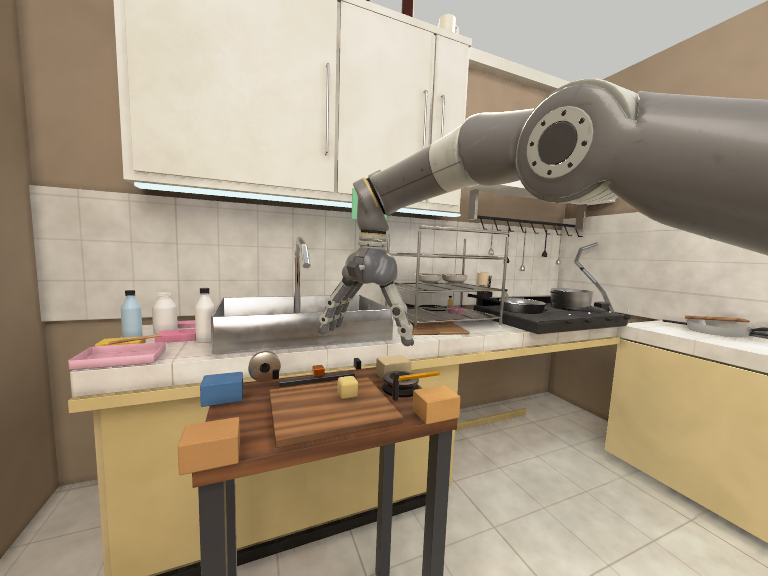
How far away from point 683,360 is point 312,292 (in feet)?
6.867

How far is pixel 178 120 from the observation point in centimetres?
142.3

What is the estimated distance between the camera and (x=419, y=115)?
187.1cm

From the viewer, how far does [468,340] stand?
151.1 cm

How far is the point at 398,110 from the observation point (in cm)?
181.7

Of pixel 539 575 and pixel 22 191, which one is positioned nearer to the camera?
pixel 539 575

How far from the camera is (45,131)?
4.782ft

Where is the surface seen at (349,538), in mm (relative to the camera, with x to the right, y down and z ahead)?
(-154, 1115, 1397)

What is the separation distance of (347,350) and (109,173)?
1500 millimetres

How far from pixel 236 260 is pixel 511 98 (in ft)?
7.717

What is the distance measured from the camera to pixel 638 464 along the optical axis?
1.853 meters

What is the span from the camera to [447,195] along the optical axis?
6.590ft

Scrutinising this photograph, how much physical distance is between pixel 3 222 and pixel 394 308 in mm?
1741

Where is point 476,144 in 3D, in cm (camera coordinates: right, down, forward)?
(10.7, -16.7, 36.4)

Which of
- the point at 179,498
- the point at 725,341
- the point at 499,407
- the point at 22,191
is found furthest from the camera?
the point at 499,407

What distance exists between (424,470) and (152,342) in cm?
134.8

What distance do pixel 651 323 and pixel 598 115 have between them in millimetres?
2352

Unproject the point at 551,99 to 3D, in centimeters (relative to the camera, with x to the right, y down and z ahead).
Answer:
(15.2, -17.1, 28.4)

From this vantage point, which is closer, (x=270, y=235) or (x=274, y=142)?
(x=274, y=142)

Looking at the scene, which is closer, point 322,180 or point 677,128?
point 677,128

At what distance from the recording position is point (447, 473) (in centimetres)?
83.9

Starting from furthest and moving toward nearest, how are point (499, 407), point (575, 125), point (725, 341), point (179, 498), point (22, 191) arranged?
point (499, 407) > point (725, 341) > point (22, 191) > point (179, 498) > point (575, 125)

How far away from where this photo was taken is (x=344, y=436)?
0.715 m
